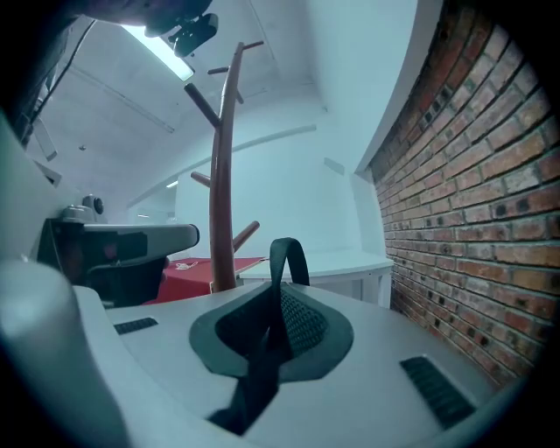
Q: Check whether the point at (257, 213) lies at a greater depth than the point at (317, 241). Answer in JSON.
A: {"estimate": true}
Q: Which has more distance from the camera: the point at (167, 211) or the point at (184, 267)? Answer in JSON.
A: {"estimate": "point at (167, 211)"}
Q: Distance between the point at (205, 153) and the point at (315, 204) please
(Unit: m) Answer in JSON.
A: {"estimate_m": 1.71}
Q: Depth of the point at (205, 153) minus depth of the point at (315, 204), in m? Answer in JSON.
A: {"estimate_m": 0.47}
